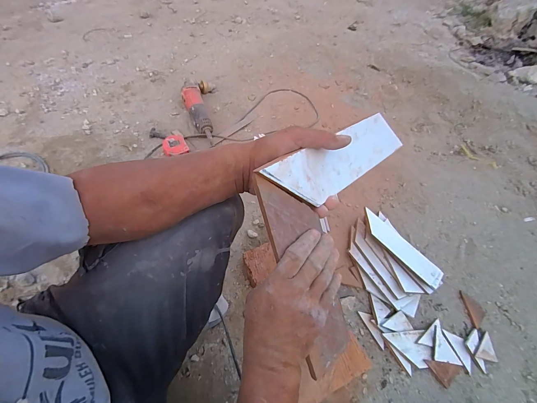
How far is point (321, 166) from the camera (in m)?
0.353
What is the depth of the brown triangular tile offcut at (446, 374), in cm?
58.8
